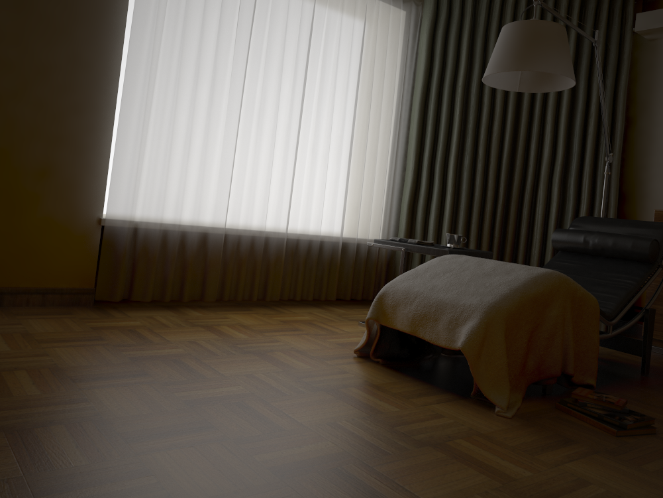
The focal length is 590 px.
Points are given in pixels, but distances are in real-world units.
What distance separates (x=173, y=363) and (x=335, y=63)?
2.40 metres

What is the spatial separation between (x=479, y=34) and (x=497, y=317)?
2.72m

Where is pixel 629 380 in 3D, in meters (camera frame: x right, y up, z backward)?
(1.44, -0.63, -2.91)

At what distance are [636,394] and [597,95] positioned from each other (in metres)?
2.36

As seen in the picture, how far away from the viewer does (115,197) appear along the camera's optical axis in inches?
123

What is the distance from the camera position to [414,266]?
14.4ft

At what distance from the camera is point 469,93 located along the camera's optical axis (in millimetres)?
4253

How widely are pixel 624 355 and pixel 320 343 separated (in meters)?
1.90

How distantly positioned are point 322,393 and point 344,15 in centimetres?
275

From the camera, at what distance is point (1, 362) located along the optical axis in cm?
210

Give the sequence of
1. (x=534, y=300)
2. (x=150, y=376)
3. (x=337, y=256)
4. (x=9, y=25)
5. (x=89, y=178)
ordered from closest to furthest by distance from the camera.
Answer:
(x=150, y=376) < (x=534, y=300) < (x=9, y=25) < (x=89, y=178) < (x=337, y=256)

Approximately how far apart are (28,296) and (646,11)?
454 centimetres

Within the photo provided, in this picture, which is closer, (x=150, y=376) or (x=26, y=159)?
(x=150, y=376)

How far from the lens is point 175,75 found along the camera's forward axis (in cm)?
322

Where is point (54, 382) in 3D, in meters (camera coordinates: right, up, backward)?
(-0.90, -0.43, -1.95)

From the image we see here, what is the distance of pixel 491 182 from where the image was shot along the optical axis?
4.26 metres

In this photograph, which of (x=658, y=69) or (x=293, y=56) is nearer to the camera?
(x=293, y=56)

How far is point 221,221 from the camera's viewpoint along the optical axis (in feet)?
11.5

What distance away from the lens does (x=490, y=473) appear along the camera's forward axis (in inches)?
65.1

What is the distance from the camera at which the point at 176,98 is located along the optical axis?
10.6 ft

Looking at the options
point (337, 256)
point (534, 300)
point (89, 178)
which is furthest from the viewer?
point (337, 256)

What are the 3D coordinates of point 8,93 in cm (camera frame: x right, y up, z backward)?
(-159, 76, -282)

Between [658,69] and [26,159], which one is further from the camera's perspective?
[658,69]
